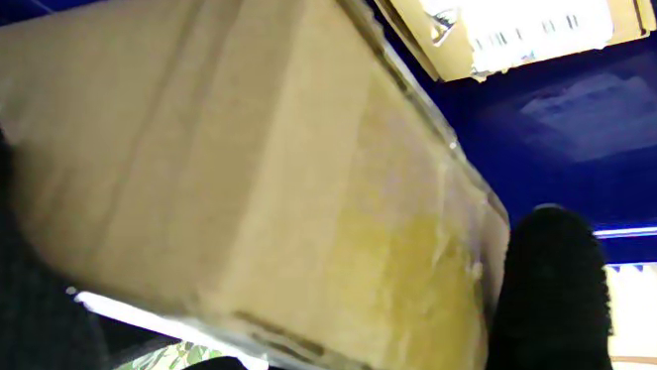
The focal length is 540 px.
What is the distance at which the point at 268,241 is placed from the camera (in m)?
0.06

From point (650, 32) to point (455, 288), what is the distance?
0.752ft

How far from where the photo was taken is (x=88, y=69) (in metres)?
0.08

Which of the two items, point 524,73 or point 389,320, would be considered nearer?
point 389,320

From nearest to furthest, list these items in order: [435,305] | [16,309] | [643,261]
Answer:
[16,309]
[435,305]
[643,261]

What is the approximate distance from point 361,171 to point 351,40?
0.68 inches

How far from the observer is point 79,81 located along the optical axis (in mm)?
82

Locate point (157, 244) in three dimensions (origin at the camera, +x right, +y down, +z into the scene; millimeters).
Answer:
(-19, 7, 61)

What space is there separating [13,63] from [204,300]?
0.217ft

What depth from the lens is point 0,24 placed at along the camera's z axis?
18.1cm

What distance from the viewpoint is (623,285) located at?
1.813 feet

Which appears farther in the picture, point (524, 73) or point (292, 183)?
point (524, 73)

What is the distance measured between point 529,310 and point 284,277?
2.47 inches

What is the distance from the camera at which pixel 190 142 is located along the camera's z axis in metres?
0.07

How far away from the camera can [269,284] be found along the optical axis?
0.06m

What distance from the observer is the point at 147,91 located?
0.07 meters

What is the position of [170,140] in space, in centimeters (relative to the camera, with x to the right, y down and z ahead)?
(-1.9, -0.5, 6.7)

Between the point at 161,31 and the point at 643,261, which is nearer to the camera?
the point at 161,31

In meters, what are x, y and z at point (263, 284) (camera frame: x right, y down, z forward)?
(-0.007, 0.011, 0.059)

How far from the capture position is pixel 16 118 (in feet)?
0.28

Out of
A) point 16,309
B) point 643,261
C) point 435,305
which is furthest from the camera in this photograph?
point 643,261

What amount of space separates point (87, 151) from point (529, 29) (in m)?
0.24
